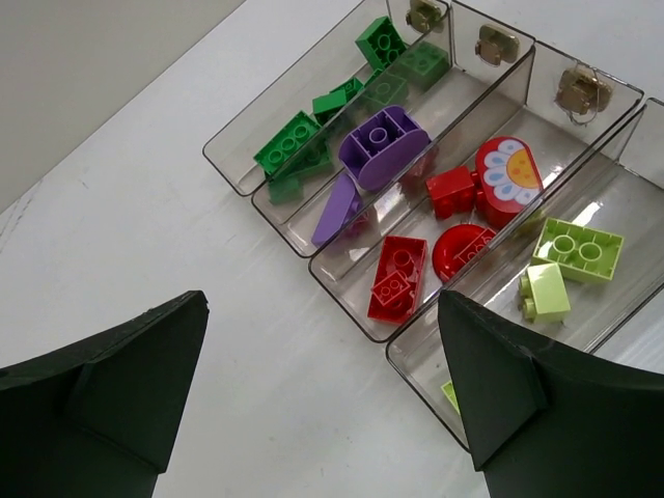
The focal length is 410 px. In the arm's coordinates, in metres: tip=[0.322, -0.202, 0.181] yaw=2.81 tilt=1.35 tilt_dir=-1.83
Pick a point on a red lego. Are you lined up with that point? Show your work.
Red lego: pixel (397, 282)
Going straight down, the gripper lands at: (382, 356)
Offset right in the image ≈ 0.009 m
Offset up in the image ≈ 0.056 m
Image right, in the arm's axes = (cos(yaw), sin(yaw)) = (cos(2.81), sin(2.81)) = (-0.946, 0.326)
Image up, in the arm's axes = (-sin(yaw), cos(yaw)) = (-0.326, -0.946)
Move = offset right × image right + offset up × image up = 0.009 × (-0.946, 0.326) + 0.056 × (-0.326, -0.946) = (-0.027, -0.050) m
New position = tip + move = (0.322, -0.202) + (-0.027, -0.050) = (0.295, -0.252) m
Distance to move = √((-0.027)² + (-0.050)²) = 0.057 m
Lined up (within 0.02 m)? 0.057 ≥ 0.02, so no
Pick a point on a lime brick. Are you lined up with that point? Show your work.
Lime brick: pixel (586, 253)
Going straight down, the gripper lands at: (382, 356)
Offset right in the image ≈ 0.135 m
Offset up in the image ≈ 0.066 m
Image right, in the arm's axes = (cos(yaw), sin(yaw)) = (cos(2.81), sin(2.81)) = (-0.946, 0.326)
Image up, in the arm's axes = (-sin(yaw), cos(yaw)) = (-0.326, -0.946)
Move = offset right × image right + offset up × image up = 0.135 × (-0.946, 0.326) + 0.066 × (-0.326, -0.946) = (-0.149, -0.018) m
New position = tip + move = (0.322, -0.202) + (-0.149, -0.018) = (0.173, -0.220) m
Distance to move = √((-0.149)² + (-0.018)²) = 0.150 m
Lined up (within 0.02 m)? 0.150 ≥ 0.02, so no
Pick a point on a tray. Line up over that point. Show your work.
Tray: pixel (612, 194)
Going straight down, the gripper lands at: (382, 356)
Offset right in the image ≈ 0.167 m
Offset up in the image ≈ 0.117 m
Image right, in the arm's axes = (cos(yaw), sin(yaw)) = (cos(2.81), sin(2.81)) = (-0.946, 0.326)
Image up, in the arm's axes = (-sin(yaw), cos(yaw)) = (-0.326, -0.946)
Move = offset right × image right + offset up × image up = 0.167 × (-0.946, 0.326) + 0.117 × (-0.326, -0.946) = (-0.196, -0.056) m
New position = tip + move = (0.322, -0.202) + (-0.196, -0.056) = (0.126, -0.258) m
Distance to move = √((-0.196)² + (-0.056)²) = 0.204 m
Already lined up (within 0.02 m)? 0.204 ≥ 0.02, so no
